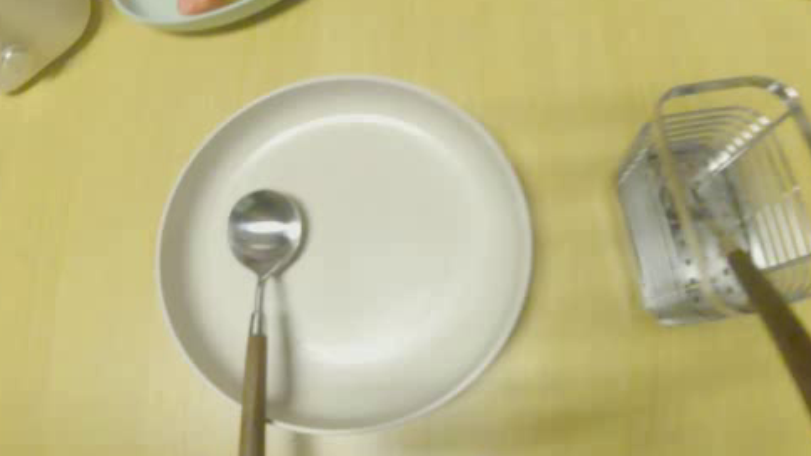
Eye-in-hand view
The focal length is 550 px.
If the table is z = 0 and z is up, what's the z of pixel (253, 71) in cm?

0.0

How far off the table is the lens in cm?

28.7

